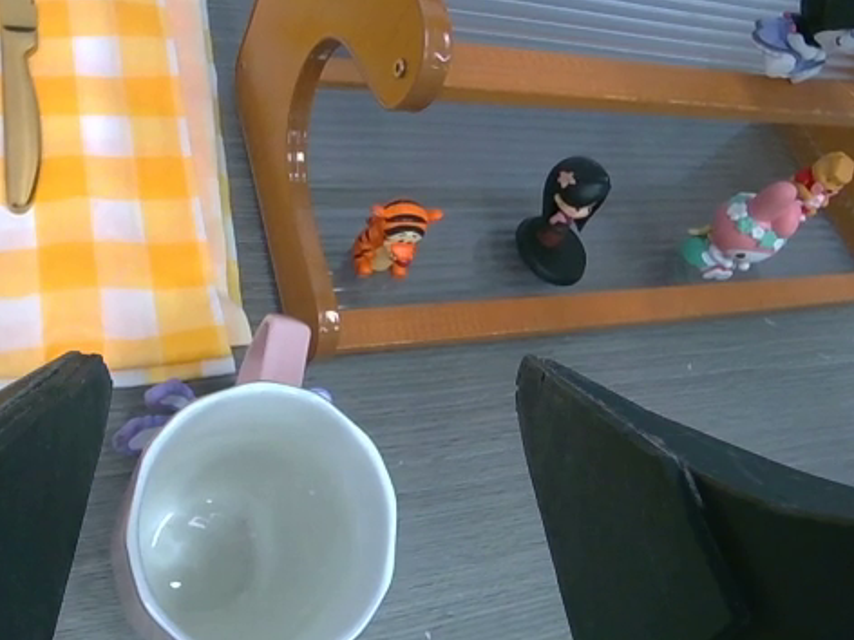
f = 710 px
### For a 0.02 m opening, is the pale pink toy seen at column 749, row 228 narrow enough? Reply YES or NO.
NO

### What size is the pale pink toy seen at column 749, row 228 along its longest edge? [m]
From one end to the other, the pale pink toy seen at column 749, row 228 is roughly 0.068 m.

### Which object, the pink mug or the pale pink toy seen at column 749, row 228, has more distance to the camera?
Between the pink mug and the pale pink toy seen at column 749, row 228, the object deeper in the scene is the pale pink toy.

